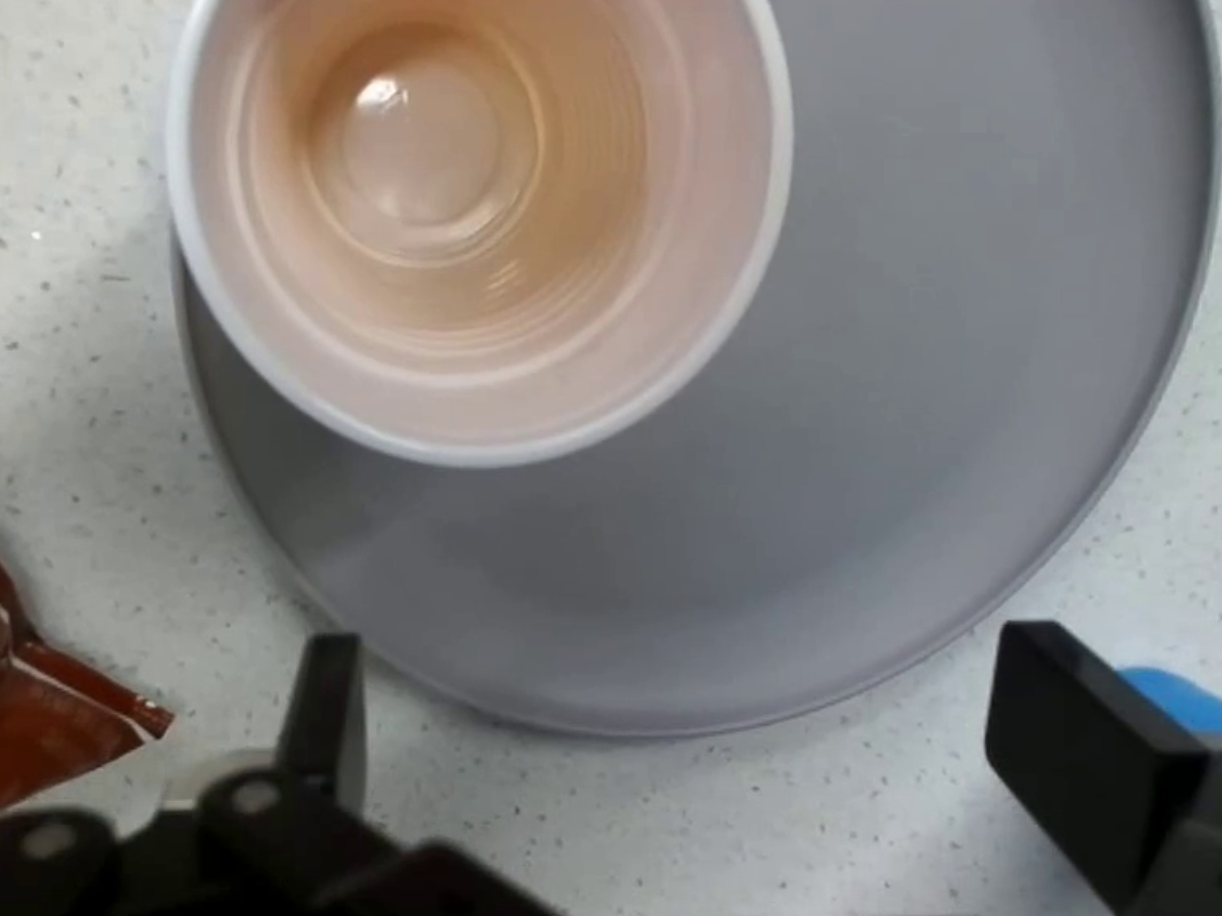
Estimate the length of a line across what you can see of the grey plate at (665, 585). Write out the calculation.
Actual span ≈ 26.1 cm
Edge pixels: (306, 586), (1216, 137)
Span in pixels = √((1216 − 306)² + (586 − 137)²) = 1015 px
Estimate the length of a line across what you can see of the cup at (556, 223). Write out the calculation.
Actual span ≈ 9.0 cm
Edge pixels: (175, 223), (780, 223)
Span in pixels = 780 − 175 = 605 px
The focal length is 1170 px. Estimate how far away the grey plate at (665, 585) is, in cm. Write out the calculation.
Distance from the camera = focal length × actual span ÷ span in pixels = 1170 × 26.1 ÷ 1015 = 30.1 cm
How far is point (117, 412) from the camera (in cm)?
29.9
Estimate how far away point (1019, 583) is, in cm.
33.5
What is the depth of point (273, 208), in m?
0.222
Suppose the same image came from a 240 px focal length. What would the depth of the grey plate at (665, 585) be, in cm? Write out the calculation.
Distance from the camera = focal length × actual span ÷ span in pixels = 240 × 26.1 ÷ 1015 = 6.2 cm
